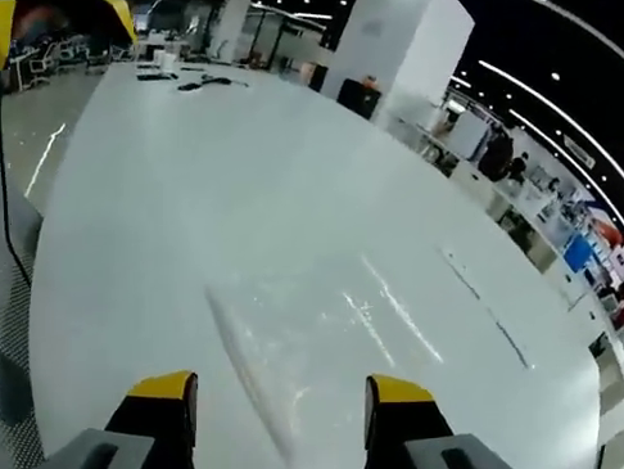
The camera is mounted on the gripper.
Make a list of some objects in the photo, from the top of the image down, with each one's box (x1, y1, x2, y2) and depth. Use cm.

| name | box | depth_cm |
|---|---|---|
| white cup | [160, 53, 177, 73] | 93.3 |
| white cabinet | [451, 159, 499, 212] | 189.0 |

